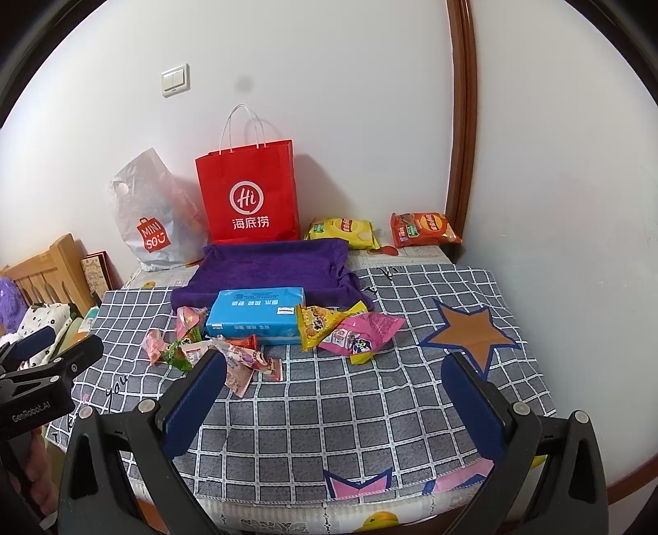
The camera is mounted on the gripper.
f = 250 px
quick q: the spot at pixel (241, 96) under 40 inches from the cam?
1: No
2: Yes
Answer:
2
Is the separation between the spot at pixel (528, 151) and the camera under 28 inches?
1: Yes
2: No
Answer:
1
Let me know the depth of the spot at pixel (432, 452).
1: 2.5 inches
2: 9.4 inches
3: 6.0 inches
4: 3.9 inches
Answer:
2
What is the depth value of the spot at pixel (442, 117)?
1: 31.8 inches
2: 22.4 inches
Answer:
2
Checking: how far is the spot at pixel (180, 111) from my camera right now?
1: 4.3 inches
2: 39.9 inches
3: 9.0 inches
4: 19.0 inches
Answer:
4
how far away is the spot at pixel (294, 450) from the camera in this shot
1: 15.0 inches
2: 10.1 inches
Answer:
2
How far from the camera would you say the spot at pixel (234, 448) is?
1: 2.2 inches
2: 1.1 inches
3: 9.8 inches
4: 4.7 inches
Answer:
3
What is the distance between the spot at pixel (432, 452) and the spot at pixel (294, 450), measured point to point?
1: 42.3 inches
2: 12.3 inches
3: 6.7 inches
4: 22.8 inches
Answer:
3
